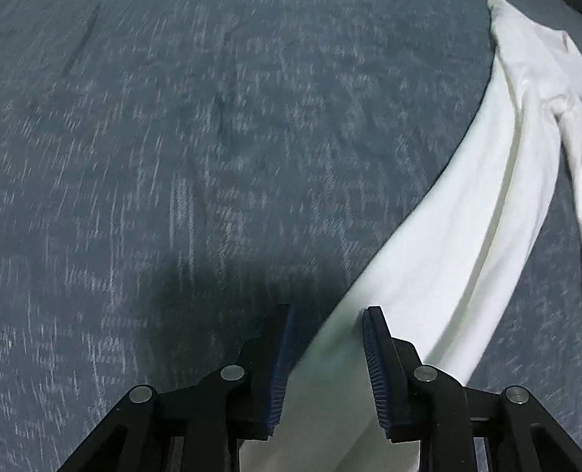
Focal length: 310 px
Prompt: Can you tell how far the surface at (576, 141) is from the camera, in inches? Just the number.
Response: 8.0

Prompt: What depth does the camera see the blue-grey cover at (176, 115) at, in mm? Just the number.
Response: 149

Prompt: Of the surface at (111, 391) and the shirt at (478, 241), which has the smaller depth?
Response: surface at (111, 391)

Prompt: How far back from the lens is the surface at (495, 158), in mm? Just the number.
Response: 167

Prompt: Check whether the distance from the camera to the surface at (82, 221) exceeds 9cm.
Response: yes

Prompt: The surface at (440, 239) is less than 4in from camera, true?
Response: no

